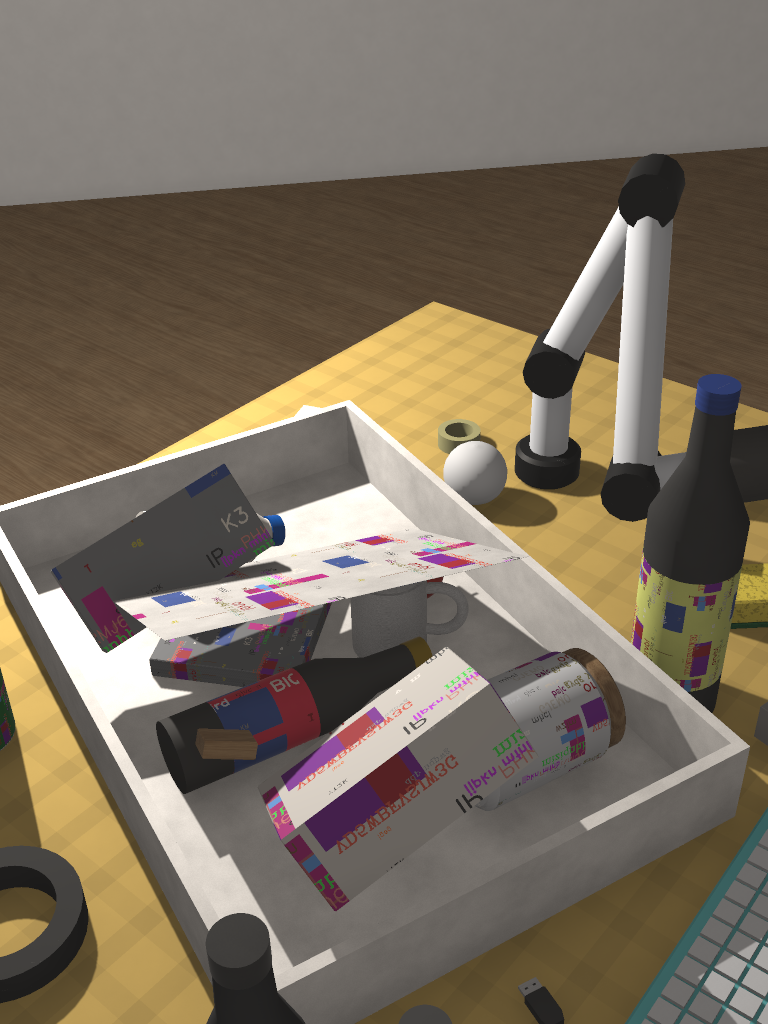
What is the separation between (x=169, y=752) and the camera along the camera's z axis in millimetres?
928

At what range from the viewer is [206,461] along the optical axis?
4.034 feet

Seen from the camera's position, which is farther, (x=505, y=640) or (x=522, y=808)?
(x=505, y=640)

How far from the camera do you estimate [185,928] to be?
82.8 centimetres

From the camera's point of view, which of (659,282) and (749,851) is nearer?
(749,851)

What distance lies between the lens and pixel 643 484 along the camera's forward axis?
110.4 cm

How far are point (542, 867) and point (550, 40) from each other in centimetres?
374.1

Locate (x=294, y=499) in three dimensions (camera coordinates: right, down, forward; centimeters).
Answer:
(-9.5, -1.3, 127.1)

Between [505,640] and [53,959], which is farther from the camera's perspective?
[505,640]

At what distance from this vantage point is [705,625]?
92.8cm

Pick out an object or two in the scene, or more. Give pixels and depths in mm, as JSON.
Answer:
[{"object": "bottle", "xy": [695, 551], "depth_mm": 888}]

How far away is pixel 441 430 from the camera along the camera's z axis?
4.428ft

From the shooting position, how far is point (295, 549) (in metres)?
1.198

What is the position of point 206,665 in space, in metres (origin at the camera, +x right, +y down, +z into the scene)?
(-0.152, 0.132, 1.030)

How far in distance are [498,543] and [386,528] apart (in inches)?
6.76

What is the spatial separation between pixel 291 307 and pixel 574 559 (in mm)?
2296

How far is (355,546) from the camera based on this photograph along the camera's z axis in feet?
3.566

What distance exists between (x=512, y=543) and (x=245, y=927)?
0.566m
